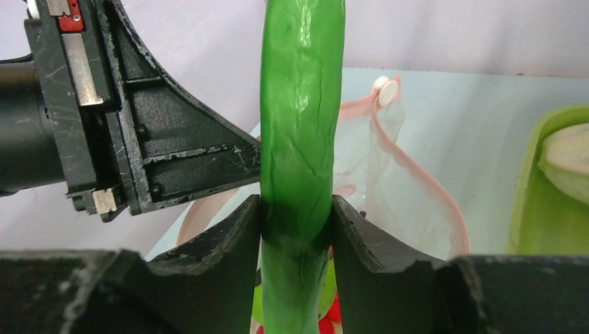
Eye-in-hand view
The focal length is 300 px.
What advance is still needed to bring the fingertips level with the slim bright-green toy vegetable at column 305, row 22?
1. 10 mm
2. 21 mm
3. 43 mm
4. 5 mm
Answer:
2. 21 mm
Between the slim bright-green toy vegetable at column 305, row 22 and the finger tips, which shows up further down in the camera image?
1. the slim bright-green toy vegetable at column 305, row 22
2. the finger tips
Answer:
2. the finger tips
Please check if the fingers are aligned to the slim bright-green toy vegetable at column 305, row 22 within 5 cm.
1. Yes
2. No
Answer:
2. No
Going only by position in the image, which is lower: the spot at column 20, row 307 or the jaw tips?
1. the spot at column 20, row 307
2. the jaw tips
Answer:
1. the spot at column 20, row 307
